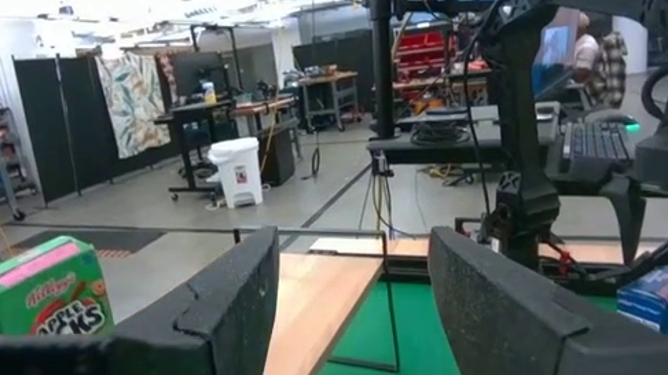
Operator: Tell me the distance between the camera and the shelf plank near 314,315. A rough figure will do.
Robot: The camera is 42 cm from the shelf plank near 314,315.
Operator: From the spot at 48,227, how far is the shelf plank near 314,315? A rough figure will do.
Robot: Straight line: 458 cm.
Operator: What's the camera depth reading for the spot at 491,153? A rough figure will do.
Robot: 105 cm, roughly.
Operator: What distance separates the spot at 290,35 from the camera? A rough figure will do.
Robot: About 551 cm.
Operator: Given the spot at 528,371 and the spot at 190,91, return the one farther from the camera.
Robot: It's the spot at 190,91.
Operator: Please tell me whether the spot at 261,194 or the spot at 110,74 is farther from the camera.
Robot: The spot at 110,74, by depth.
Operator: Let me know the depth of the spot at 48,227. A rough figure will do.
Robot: It's roughly 411 cm from the lens.
